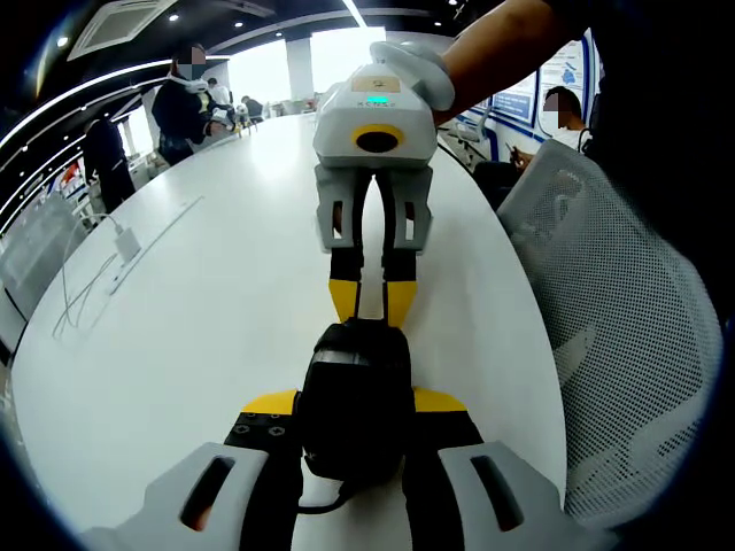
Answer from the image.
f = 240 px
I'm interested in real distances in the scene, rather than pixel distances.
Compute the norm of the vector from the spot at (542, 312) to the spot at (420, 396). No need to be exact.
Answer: 9 inches or so.
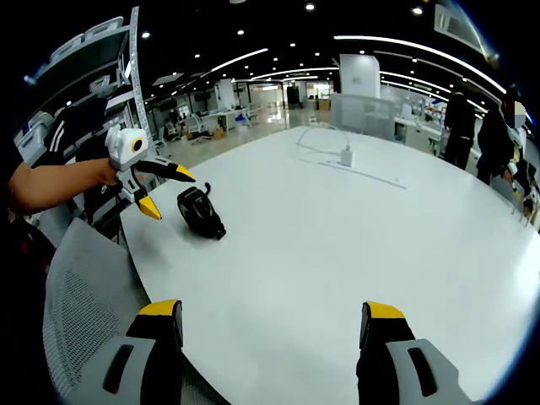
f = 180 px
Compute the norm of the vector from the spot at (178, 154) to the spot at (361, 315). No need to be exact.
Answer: 158 inches or so.
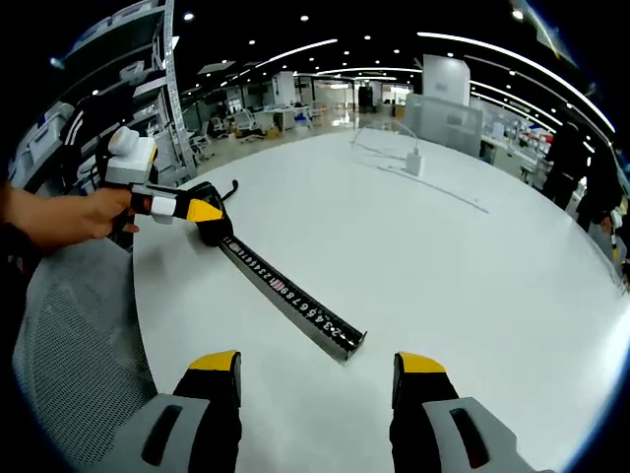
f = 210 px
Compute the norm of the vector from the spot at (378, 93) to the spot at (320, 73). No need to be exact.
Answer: 67 inches or so.
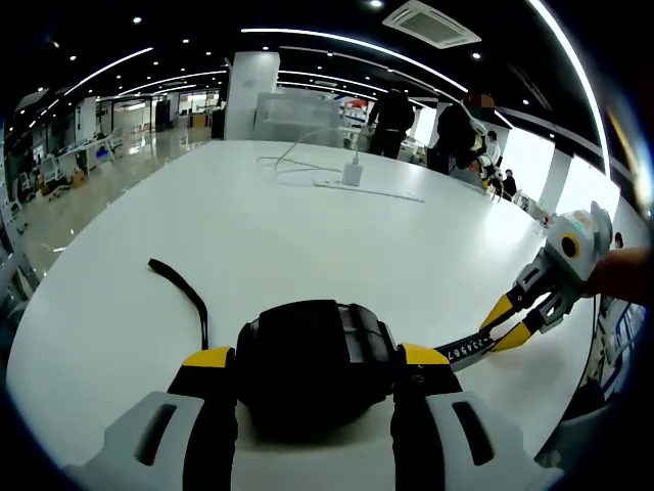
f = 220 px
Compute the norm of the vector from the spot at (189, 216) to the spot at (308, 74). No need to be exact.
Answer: 254 inches or so.
